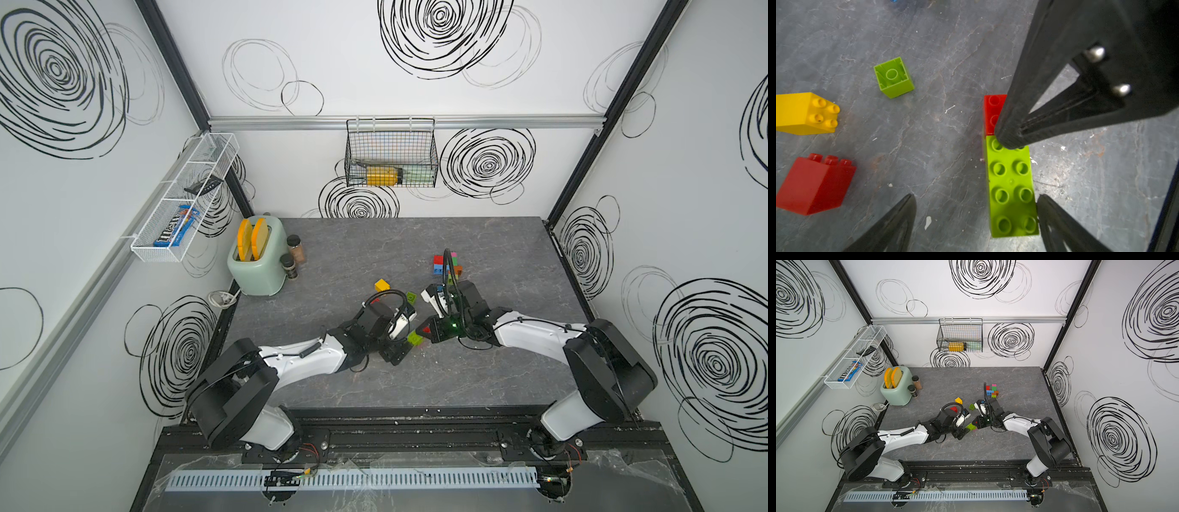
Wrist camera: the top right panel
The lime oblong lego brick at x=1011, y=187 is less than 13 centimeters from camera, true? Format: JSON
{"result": true}
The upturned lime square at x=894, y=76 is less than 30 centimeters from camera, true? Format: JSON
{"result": true}
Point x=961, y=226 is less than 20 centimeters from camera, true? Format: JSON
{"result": true}
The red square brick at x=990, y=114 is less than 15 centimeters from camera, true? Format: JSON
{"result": true}
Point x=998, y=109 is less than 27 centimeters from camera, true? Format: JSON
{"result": true}
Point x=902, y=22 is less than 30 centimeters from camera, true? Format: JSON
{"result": true}
